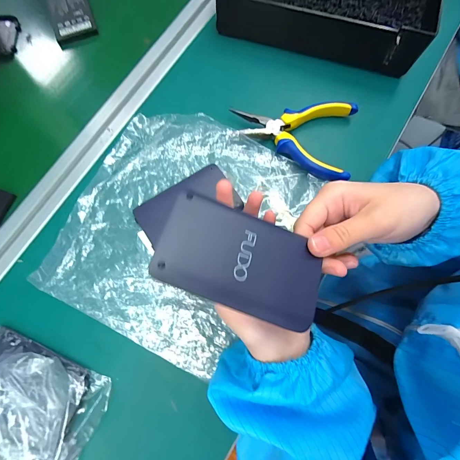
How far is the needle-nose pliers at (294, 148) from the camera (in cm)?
32.0
